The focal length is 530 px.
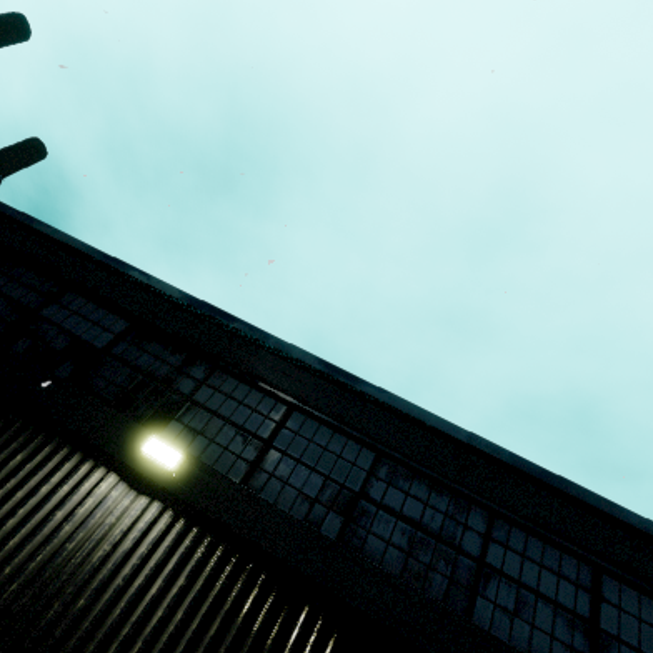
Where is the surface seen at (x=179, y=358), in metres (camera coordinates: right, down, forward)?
(-2.07, 0.47, 7.23)

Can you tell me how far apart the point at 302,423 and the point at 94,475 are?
8.66 ft

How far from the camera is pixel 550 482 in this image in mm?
6885

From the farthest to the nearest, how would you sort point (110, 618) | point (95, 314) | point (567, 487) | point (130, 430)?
point (95, 314) > point (567, 487) > point (130, 430) > point (110, 618)

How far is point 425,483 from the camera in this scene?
6.75 m

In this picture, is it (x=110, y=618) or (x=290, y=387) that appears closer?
(x=110, y=618)

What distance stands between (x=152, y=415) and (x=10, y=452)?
1649 mm

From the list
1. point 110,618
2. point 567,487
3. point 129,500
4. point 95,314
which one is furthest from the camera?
point 95,314

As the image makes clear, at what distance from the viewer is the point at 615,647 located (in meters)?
5.88

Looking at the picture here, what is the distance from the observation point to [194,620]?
481cm

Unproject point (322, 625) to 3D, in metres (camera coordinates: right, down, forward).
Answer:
(-0.06, 2.83, 5.10)

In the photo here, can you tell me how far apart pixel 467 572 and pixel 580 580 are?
1298 mm

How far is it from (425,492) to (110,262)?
5.58 meters

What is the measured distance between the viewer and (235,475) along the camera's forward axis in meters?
6.16

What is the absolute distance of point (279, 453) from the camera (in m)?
6.52

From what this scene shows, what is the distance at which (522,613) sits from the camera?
5870 mm

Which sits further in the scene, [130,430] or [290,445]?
[290,445]

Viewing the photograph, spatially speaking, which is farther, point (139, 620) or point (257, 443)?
point (257, 443)

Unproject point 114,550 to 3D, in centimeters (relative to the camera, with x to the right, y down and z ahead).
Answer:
(-211, 223, 505)

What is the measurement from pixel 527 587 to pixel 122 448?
4677mm

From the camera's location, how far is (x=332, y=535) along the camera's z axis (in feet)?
19.5

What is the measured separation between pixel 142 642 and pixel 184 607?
46cm

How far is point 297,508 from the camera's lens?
238 inches
